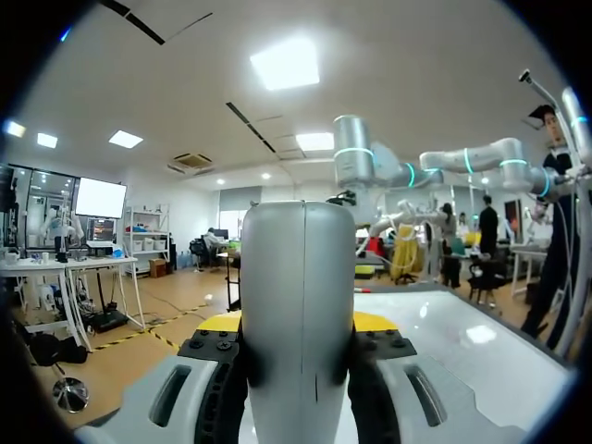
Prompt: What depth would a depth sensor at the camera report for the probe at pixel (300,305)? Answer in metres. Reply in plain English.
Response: I'd estimate 0.07 m.

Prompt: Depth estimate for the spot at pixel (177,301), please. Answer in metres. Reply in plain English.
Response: Roughly 2.27 m from the viewpoint.

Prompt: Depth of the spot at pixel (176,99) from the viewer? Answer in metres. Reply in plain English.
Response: Looks like 1.66 m.

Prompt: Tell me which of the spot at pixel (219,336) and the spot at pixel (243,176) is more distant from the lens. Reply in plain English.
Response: The spot at pixel (243,176) sits farther back.

